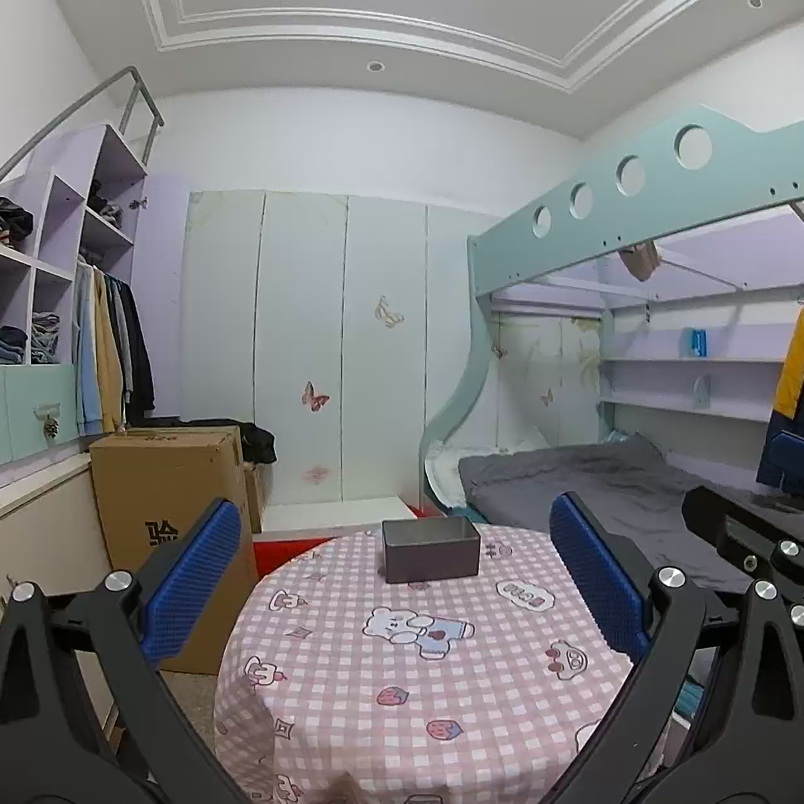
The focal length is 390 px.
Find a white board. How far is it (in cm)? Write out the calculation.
Position in the image: (299, 298)
Edges: (254, 348), (341, 349)
Size in the image = √((341 − 254)² + (349 − 348)²) = 87 px
Actual size ≈ 38.8 cm
Distance from the camera = focal length × actual size ÷ size in the image = 390 × 38.8 ÷ 87 = 173.9 cm
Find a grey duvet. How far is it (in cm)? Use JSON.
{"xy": [626, 480], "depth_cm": 138.0}
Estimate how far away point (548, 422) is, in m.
2.007
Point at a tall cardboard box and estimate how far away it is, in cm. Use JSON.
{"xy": [156, 483], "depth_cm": 89.9}
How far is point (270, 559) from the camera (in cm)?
132.0
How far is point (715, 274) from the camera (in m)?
1.063
